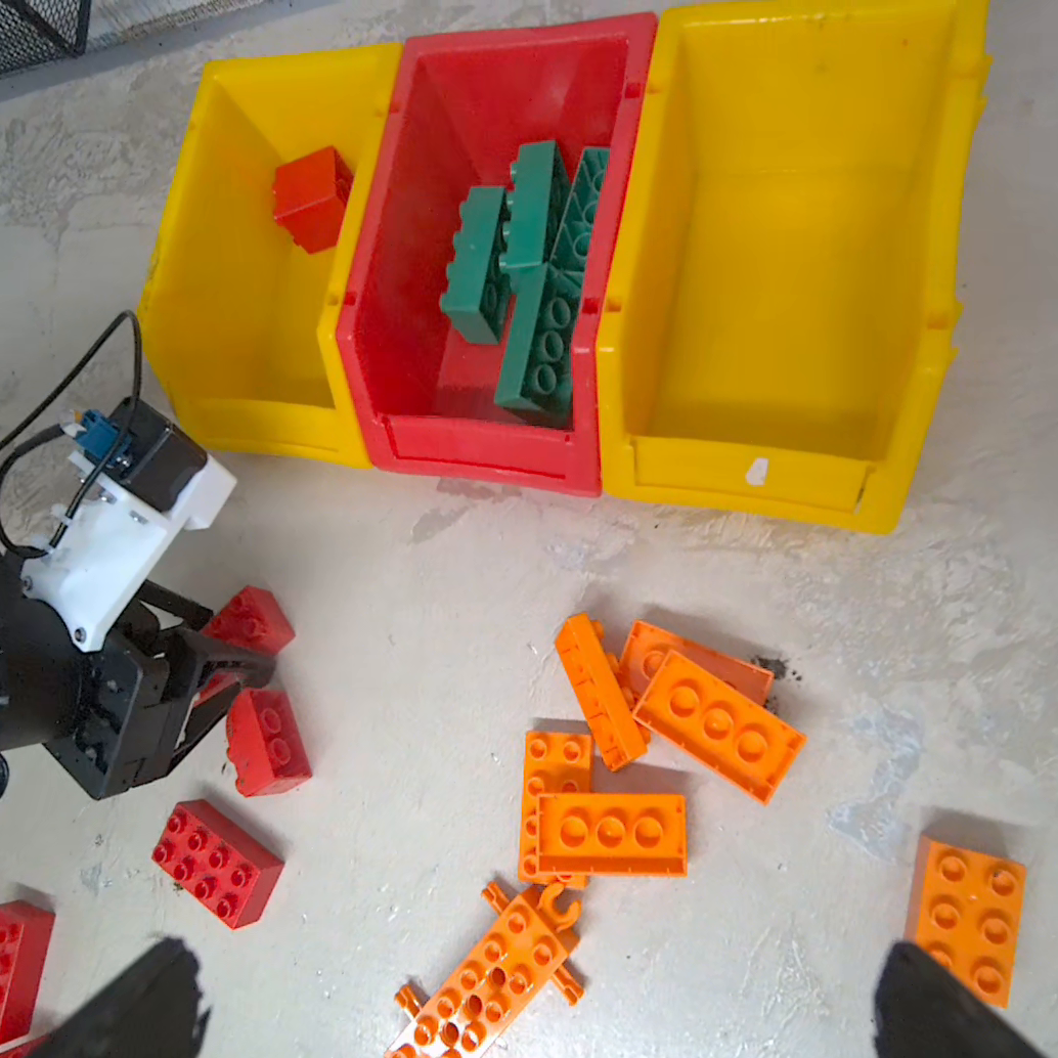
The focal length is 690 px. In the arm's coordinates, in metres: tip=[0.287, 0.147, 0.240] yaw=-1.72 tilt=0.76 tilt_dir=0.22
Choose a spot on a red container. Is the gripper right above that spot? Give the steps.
Red container: pixel (490, 91)
Where the gripper would land: (690, 848)
Error right in the picture: about -0.069 m
Error up in the picture: about 0.323 m
Picture right, in the arm's axes = (cos(yaw), sin(yaw)) = (cos(-1.72), sin(-1.72)) = (-0.149, -0.989)
Picture up, in the arm's axes = (-sin(yaw), cos(yaw)) = (0.989, -0.149)
Move = error right * picture right + error up * picture up = -0.069 * (-0.149, -0.989) + 0.323 * (0.989, -0.149) = (0.330, 0.020) m
New position = tip + move = (0.287, 0.147) + (0.330, 0.020) = (0.617, 0.167) m
Distance to move = sqrt(0.330^2 + 0.020^2) = 0.331 m
Lined up (within 0.02 m)? 0.331 >= 0.02, so no
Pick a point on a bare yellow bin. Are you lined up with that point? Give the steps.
Bare yellow bin: pixel (777, 351)
Where the gripper would land: (690, 848)
Error right in the picture: about 0.051 m
Error up in the picture: about 0.208 m
Picture right, in the arm's axes = (cos(yaw), sin(yaw)) = (cos(-1.72), sin(-1.72)) = (-0.149, -0.989)
Picture up, in the arm's axes = (-sin(yaw), cos(yaw)) = (0.989, -0.149)
Move = error right * picture right + error up * picture up = 0.051 * (-0.149, -0.989) + 0.208 * (0.989, -0.149) = (0.198, -0.081) m
New position = tip + move = (0.287, 0.147) + (0.198, -0.081) = (0.485, 0.066) m
Distance to move = sqrt(0.198^2 + (-0.081)^2) = 0.214 m
Lined up (within 0.02 m)? 0.214 >= 0.02, so no
